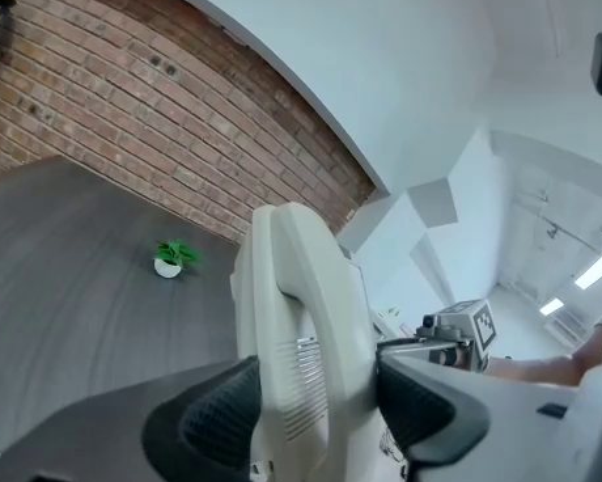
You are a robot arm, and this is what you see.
Question: Can you tell me whether point (442,242) or the thick handset is closer to the camera?
Answer: That's the thick handset.

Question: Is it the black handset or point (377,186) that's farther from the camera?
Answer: I don't see a black handset.

Question: Are the camera and point (139,287) separated by more than 27 inches? (yes/no)
Answer: no

